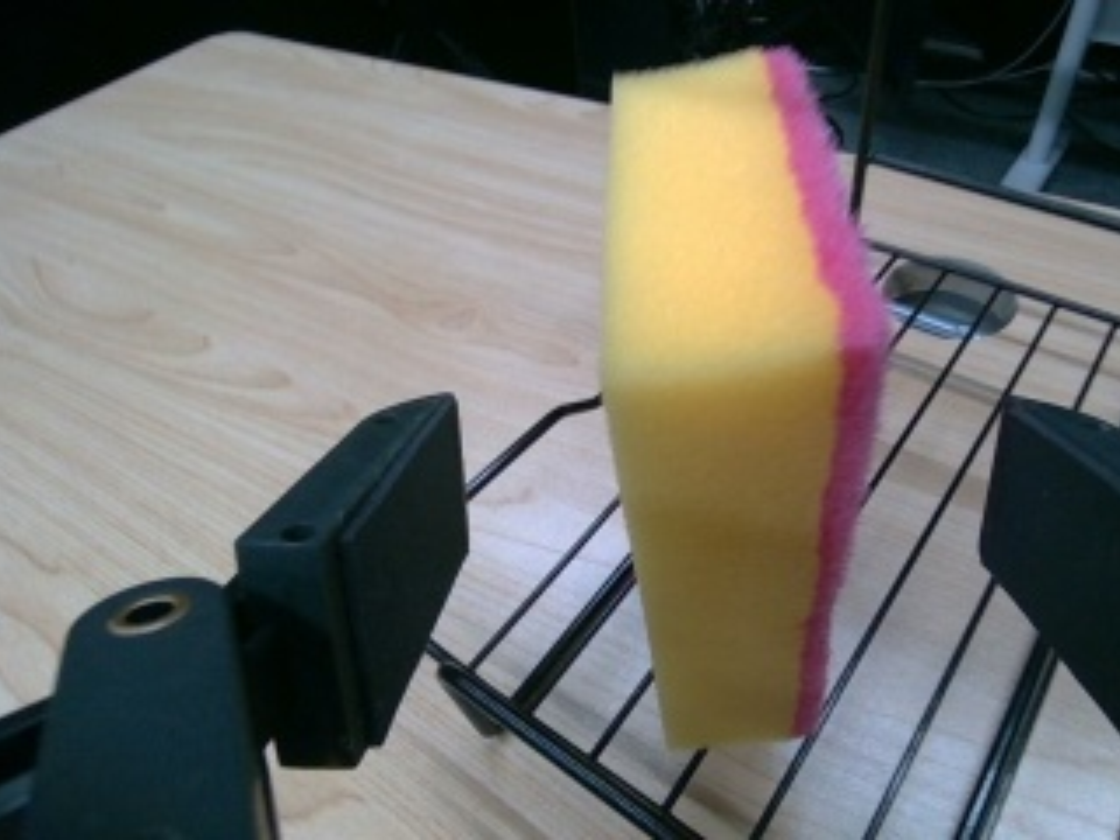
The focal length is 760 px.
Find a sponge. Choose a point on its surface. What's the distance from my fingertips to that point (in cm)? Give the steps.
Where the fingertips would meet: at (723, 464), depth ~ 11.2 cm
Sponge: at (743, 316), depth ~ 7.7 cm
Forward = object depth - fingertip depth = 7.7 - 11.2 = -3.5 cm
Right of the fingertips ~ -0.1 cm
Down from the fingertips ~ -1.7 cm
Distance = sqrt(forward**2 + right**2 + down**2) = sqrt((-3.5)**2 + (-0.1)**2 + (-1.7)**2) = 3.9 cm
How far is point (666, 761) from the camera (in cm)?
18.6
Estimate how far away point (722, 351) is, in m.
0.077
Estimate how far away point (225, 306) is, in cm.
32.8
